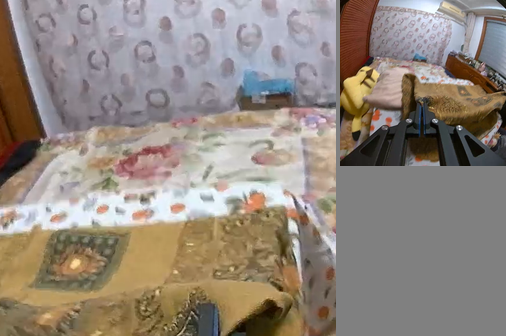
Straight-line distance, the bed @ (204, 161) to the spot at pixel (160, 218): seventy-nine centimetres.
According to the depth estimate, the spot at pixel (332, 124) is one hundred twenty-six centimetres from the camera.
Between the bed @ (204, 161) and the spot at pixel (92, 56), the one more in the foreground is the bed @ (204, 161).
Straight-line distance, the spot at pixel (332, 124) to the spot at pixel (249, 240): one hundred eight centimetres.
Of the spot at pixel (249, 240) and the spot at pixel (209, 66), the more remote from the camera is the spot at pixel (209, 66).
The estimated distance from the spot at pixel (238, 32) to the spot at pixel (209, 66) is twenty-seven centimetres.
